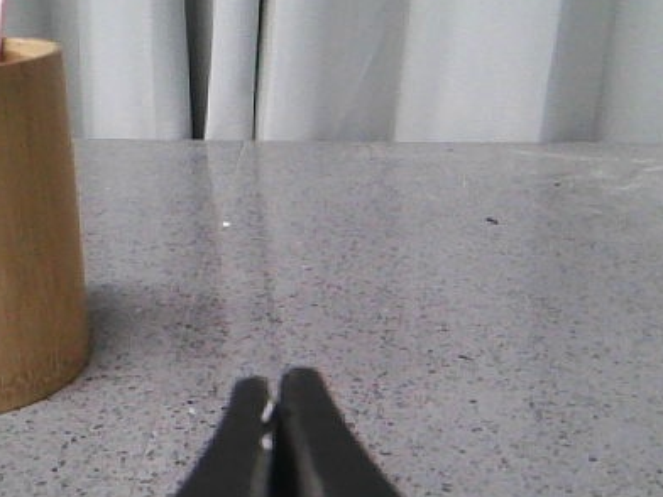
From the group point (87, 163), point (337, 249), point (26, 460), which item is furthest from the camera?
point (87, 163)

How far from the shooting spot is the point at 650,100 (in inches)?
27.76

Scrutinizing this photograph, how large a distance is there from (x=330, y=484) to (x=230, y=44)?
612mm

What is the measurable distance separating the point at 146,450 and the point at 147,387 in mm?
40

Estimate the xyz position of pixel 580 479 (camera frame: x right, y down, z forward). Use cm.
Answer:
(8.1, 7.5, 28.6)

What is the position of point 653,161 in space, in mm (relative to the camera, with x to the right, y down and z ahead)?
(242, -66, 650)

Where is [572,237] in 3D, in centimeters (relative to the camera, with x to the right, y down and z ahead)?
(13.9, -0.7, 49.5)

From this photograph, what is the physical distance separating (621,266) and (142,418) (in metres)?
0.273

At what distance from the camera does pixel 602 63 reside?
0.701m

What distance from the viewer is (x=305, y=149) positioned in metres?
0.664

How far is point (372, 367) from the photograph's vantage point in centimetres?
34.7

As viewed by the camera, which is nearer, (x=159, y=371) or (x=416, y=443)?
(x=416, y=443)

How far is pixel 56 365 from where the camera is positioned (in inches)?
12.52

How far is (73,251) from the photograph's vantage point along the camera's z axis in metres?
0.318

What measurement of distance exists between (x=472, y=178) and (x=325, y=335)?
263mm

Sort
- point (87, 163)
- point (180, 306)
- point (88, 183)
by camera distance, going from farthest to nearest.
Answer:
point (87, 163) → point (88, 183) → point (180, 306)

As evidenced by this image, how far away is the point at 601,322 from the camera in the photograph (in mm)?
393

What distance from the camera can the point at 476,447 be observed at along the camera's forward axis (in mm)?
300

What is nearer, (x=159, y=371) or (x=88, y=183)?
(x=159, y=371)

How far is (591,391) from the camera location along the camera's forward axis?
0.337 meters

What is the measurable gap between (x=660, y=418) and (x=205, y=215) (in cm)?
29.0

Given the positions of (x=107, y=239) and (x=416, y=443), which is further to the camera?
(x=107, y=239)

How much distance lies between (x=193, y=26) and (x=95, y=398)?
43.2 cm
